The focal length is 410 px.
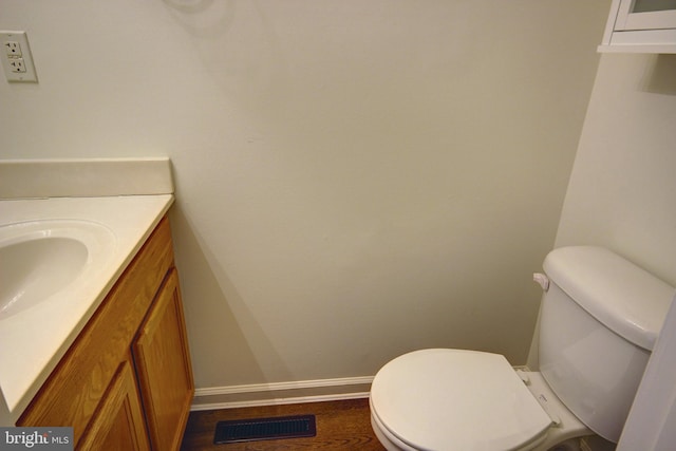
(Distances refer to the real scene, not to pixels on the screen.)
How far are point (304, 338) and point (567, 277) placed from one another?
92 centimetres

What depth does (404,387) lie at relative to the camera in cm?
115

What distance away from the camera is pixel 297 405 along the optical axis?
1645 millimetres

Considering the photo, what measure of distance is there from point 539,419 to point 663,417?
0.56m

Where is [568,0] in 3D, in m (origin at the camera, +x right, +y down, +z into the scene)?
(0.68, -0.67, 1.22)

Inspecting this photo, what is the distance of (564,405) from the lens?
115cm

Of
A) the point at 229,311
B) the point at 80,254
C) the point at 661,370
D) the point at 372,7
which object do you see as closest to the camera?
the point at 661,370

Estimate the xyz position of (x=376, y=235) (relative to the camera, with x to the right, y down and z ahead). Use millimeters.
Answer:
(135, 33, 1438)

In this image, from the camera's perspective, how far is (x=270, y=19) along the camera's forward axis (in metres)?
1.15

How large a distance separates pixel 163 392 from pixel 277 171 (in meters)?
0.73

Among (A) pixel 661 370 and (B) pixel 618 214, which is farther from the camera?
(B) pixel 618 214

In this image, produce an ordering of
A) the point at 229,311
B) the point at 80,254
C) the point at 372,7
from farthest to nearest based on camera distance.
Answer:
the point at 229,311 > the point at 372,7 > the point at 80,254

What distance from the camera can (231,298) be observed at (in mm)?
1462

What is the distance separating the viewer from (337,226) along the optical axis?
4.62 feet

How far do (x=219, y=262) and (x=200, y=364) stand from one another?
44cm

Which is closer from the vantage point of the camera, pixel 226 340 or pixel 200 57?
pixel 200 57

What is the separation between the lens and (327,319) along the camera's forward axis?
154 cm

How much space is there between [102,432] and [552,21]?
1560 mm

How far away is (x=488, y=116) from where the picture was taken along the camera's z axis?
1.33 m

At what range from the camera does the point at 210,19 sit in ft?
3.72

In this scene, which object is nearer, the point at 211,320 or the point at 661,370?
the point at 661,370

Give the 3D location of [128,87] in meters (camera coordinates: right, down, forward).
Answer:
(-0.60, -0.40, 1.18)

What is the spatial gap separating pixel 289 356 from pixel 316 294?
0.94 ft
